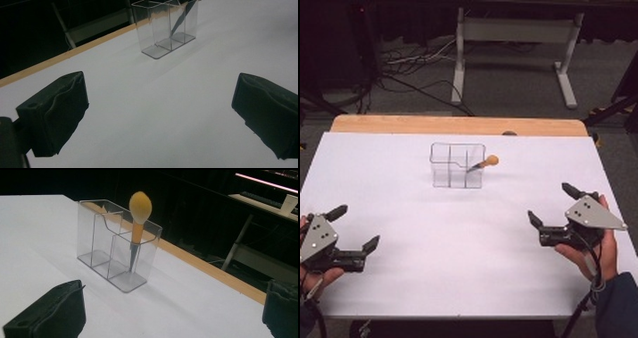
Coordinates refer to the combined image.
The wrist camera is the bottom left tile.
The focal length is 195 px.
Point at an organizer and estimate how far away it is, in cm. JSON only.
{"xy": [116, 255], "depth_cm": 28.7}
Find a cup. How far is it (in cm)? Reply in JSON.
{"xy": [289, 204], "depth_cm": 108.2}
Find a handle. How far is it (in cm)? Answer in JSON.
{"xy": [137, 232], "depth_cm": 23.9}
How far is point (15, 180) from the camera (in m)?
1.017
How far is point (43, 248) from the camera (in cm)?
34.9
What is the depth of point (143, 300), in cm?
30.4
